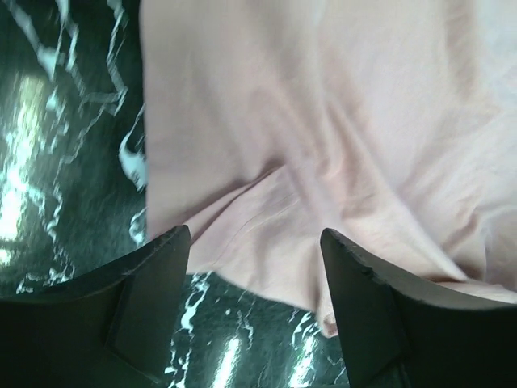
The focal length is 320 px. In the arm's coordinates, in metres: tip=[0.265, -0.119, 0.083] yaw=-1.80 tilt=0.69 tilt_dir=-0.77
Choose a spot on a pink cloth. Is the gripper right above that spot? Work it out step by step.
Pink cloth: at (356, 117)
Going straight down, the gripper lands at: (214, 196)
Error right in the picture: about 0.110 m
Error up in the picture: about 0.051 m
Picture right, in the arm's axes = (cos(yaw), sin(yaw)) = (cos(-1.80), sin(-1.80)) = (-0.227, -0.974)
Picture up, in the arm's axes = (-sin(yaw), cos(yaw)) = (0.974, -0.227)
Move = error right * picture right + error up * picture up = 0.110 * (-0.227, -0.974) + 0.051 * (0.974, -0.227) = (0.025, -0.119) m
Goal = tip + move = (0.265, -0.119) + (0.025, -0.119) = (0.290, -0.238) m
Length of the move = sqrt(0.025^2 + (-0.119)^2) = 0.122 m
Lined up (within 0.02 m)? 0.122 >= 0.02, so no
